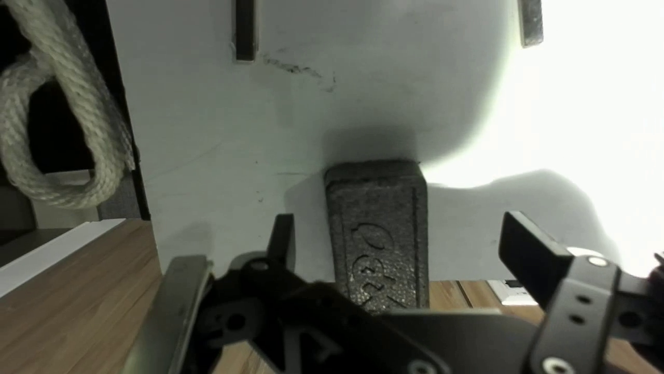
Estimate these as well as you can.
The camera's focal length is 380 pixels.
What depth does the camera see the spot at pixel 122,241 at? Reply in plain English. The depth of the spot at pixel 122,241 is 107.3 cm.
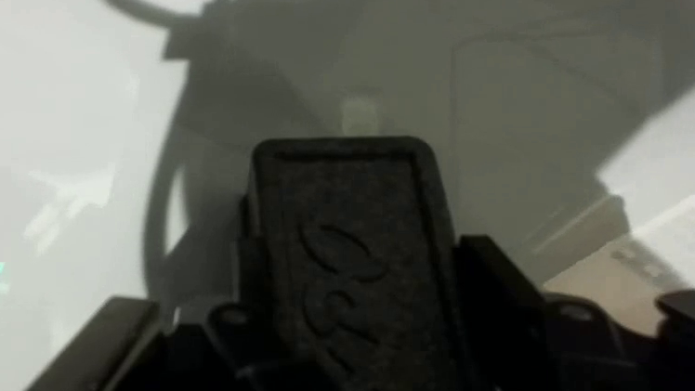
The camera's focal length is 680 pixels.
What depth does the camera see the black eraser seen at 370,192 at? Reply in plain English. The depth of the black eraser seen at 370,192 is 17.0 cm.
